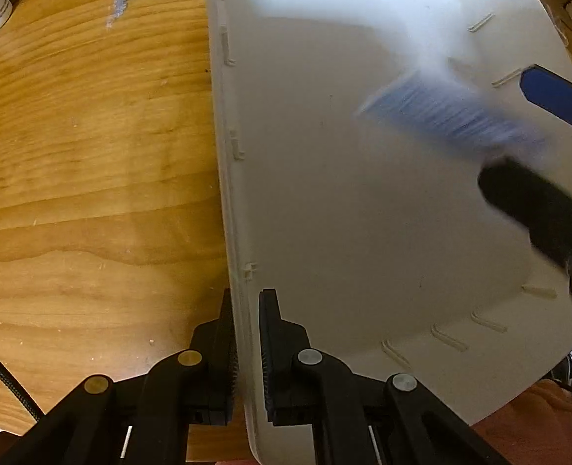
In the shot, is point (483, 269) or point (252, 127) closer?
point (252, 127)

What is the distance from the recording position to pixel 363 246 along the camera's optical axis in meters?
0.179

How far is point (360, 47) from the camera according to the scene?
0.179 m

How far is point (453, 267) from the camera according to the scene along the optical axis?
0.617 ft

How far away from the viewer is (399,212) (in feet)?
0.599

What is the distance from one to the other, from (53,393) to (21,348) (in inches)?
2.03

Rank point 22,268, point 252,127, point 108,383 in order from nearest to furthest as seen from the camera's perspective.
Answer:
point 108,383, point 252,127, point 22,268

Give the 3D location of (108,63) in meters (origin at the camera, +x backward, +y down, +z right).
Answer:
(-0.209, -0.155, -0.157)

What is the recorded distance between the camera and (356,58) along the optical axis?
0.178 m

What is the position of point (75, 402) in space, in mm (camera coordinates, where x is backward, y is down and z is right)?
(-48, 40, -46)

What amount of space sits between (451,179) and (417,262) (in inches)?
2.53

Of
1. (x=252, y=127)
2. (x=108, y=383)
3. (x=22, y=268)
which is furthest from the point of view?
(x=22, y=268)

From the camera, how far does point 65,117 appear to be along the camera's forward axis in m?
0.201

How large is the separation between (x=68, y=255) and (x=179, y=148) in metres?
0.129

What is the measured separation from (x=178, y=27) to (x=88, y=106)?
0.111 metres

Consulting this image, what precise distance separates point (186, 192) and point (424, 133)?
7.08 inches

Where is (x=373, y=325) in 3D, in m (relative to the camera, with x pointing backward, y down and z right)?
(-0.178, 0.058, 0.056)

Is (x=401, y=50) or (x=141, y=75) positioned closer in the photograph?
(x=401, y=50)

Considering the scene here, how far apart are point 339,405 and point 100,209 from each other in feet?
0.739

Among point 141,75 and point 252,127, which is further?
point 141,75

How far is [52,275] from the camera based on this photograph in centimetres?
19.7

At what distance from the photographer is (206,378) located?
0.227 ft

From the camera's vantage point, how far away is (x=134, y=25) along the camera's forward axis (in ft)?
0.701
